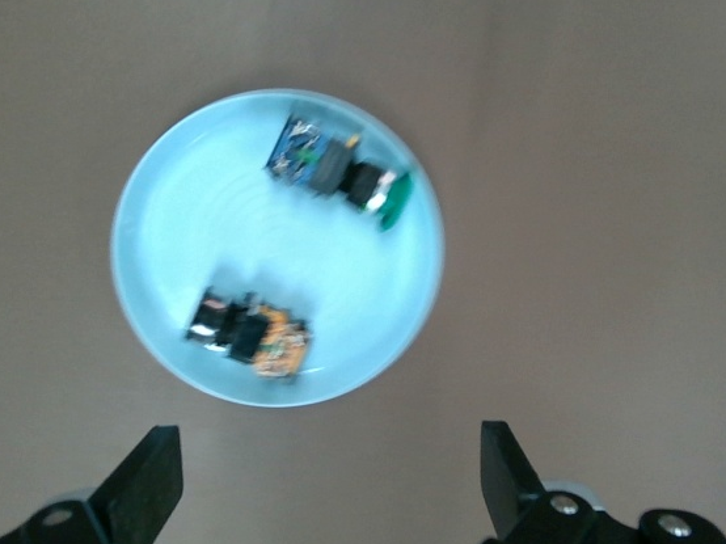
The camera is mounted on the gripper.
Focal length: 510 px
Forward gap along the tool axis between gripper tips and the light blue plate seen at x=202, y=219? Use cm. Around 14.0cm to go.
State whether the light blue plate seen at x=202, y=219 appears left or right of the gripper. Left, no doubt.
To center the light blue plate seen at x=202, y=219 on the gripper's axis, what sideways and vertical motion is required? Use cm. You'd move 8.6cm left and 6.3cm up.
